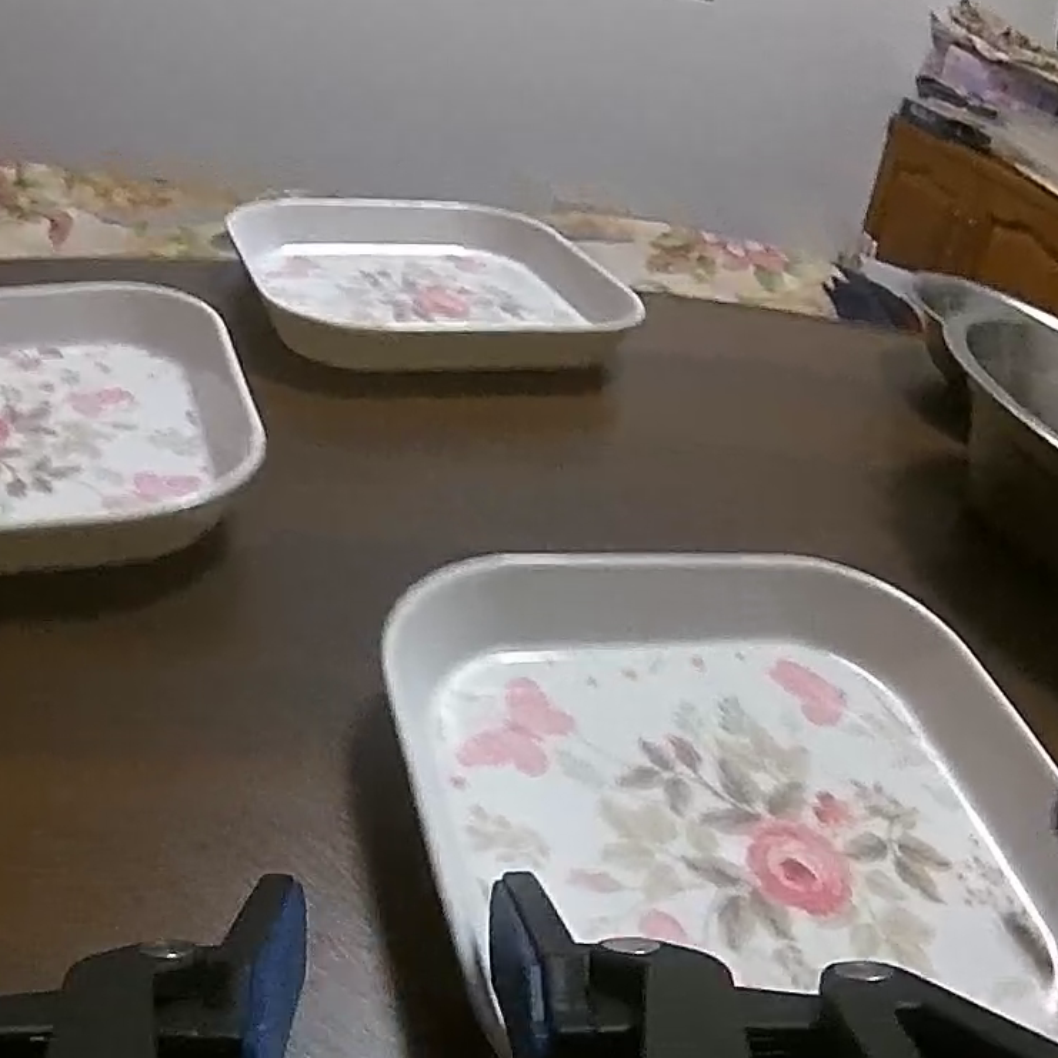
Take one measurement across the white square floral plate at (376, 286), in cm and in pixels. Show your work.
Physical size: about 15.3 cm
Edge pixels: (254, 282), (632, 291)
Size in pixels = sqrt((632 - 254)^2 + (291 - 282)^2) = 378 px
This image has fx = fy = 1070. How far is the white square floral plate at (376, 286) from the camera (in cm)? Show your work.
Depth = focal length * physical size / size in pixels = 1070 * 15.3 / 378 = 43.3 cm
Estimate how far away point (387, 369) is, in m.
0.36
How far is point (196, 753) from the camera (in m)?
0.21
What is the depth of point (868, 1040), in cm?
8.2
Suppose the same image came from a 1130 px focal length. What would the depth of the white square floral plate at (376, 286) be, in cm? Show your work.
Depth = focal length * physical size / size in pixels = 1130 * 15.3 / 378 = 45.7 cm
